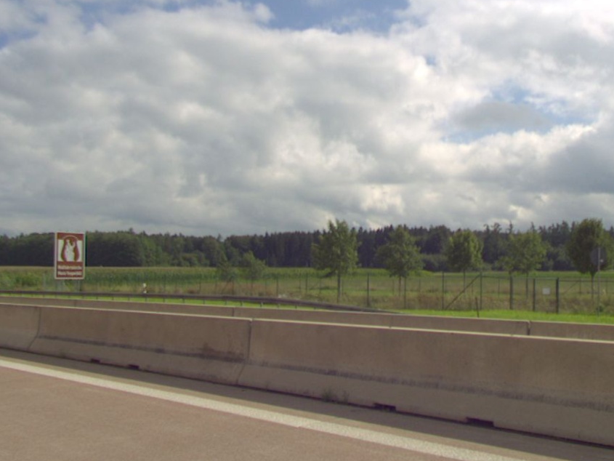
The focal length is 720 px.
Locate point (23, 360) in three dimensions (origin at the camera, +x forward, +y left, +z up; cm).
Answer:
(1260, 471, -212)

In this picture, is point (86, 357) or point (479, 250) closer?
point (86, 357)

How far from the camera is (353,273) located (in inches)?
2944

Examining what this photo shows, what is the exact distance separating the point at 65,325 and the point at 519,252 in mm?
62164

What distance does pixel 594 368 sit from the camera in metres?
5.81

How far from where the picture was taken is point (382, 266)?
7320cm

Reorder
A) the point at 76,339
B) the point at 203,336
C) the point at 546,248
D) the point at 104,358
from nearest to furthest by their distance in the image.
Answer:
the point at 203,336 < the point at 104,358 < the point at 76,339 < the point at 546,248

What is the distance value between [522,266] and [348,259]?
57.8 ft

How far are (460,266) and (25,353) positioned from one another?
60932 millimetres

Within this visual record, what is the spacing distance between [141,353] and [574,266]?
62.8 metres

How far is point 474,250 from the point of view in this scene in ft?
230

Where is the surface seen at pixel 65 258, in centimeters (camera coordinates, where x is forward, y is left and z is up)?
(5907, 1883, -216)

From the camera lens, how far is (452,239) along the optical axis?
7167cm

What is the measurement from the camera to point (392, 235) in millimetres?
73939

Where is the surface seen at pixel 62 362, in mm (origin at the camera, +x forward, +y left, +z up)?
(12147, 3941, -2098)

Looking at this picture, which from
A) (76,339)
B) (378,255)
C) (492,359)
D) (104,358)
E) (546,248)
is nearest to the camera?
(492,359)

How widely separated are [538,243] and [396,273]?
47.0 feet

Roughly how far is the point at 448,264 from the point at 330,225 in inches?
494

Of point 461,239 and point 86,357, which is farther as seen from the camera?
point 461,239

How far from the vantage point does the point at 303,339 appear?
8.43 meters

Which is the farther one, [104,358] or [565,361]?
[104,358]

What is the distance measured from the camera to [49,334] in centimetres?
1306

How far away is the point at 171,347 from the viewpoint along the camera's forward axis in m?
10.4
